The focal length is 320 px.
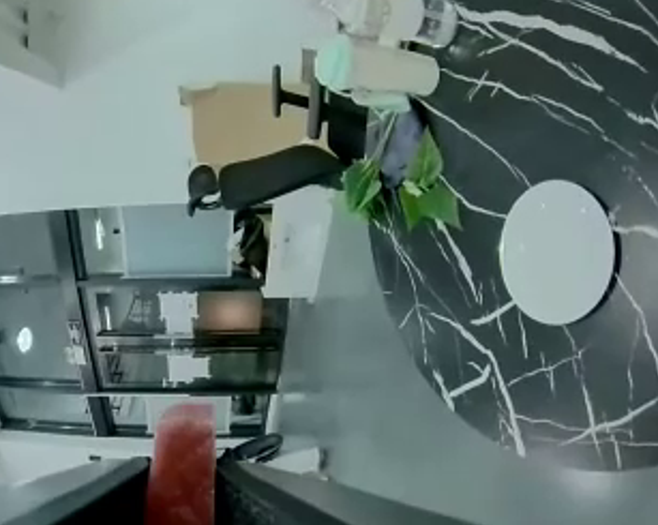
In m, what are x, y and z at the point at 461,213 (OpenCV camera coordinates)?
(0.212, -0.078, 0.547)

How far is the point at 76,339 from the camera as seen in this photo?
302.3cm

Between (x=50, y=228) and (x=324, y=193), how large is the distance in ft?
9.489

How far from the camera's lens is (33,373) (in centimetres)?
304.9

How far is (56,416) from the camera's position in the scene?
3385mm

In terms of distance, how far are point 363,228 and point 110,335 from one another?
125.94 inches

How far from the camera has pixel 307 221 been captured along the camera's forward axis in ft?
9.600

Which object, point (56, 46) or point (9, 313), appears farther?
point (9, 313)

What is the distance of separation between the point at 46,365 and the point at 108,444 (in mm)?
1618

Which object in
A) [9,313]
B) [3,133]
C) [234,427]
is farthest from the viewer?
[234,427]

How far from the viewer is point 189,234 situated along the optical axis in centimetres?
329.2

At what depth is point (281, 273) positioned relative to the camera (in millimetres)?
3006

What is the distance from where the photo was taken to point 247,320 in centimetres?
392.9

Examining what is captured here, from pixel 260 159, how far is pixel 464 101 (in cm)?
122.0

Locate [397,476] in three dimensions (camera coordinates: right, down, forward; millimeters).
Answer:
(483, 1205, 1754)

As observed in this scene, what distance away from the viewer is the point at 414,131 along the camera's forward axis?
610 mm

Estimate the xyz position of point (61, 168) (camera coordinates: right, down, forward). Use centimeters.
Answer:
(-238.5, -100.3, 228.9)

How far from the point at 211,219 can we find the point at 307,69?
1.773m

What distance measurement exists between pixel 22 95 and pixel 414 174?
11.248 ft

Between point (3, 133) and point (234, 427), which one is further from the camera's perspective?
point (234, 427)

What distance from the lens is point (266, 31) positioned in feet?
8.894

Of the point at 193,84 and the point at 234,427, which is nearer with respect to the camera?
the point at 193,84

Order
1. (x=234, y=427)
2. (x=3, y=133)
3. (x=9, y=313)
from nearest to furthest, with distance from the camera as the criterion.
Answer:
(x=3, y=133)
(x=9, y=313)
(x=234, y=427)
